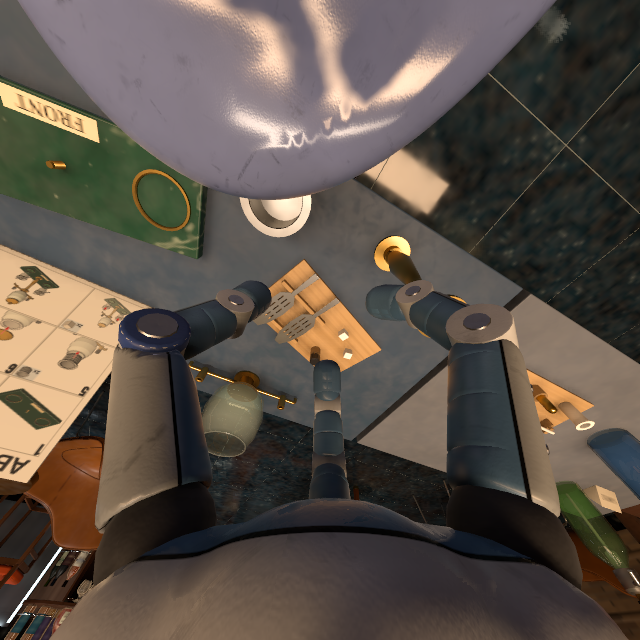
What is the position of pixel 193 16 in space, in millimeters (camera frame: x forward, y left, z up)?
(128, 71, 170)

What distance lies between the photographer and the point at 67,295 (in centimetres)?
41.5

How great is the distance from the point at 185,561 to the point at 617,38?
5.188 feet

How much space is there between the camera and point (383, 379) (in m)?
0.564

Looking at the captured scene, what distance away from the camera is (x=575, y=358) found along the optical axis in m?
0.510

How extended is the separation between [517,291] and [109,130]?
68.6 cm

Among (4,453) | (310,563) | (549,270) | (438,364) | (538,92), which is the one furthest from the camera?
(549,270)

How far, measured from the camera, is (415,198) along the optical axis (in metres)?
1.033

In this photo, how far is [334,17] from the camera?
0.418 feet

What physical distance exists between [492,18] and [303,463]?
282.0 centimetres

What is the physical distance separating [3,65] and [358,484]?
3312 millimetres

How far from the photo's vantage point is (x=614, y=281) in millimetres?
1217

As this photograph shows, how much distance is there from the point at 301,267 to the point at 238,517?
4293 mm

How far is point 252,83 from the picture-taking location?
0.469ft

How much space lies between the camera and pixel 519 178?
980mm

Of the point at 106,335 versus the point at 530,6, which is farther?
the point at 106,335

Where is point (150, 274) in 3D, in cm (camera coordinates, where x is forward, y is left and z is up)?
(43.0, 31.9, 8.6)

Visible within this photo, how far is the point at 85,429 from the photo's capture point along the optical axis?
2.152m

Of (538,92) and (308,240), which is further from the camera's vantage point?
(538,92)

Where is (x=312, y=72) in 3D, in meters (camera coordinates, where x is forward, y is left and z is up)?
(0.140, 0.005, 0.151)

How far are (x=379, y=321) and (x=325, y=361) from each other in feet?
1.135

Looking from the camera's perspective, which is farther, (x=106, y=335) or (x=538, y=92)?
(x=538, y=92)

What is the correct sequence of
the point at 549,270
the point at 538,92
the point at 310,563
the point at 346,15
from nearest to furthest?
the point at 310,563 < the point at 346,15 < the point at 538,92 < the point at 549,270
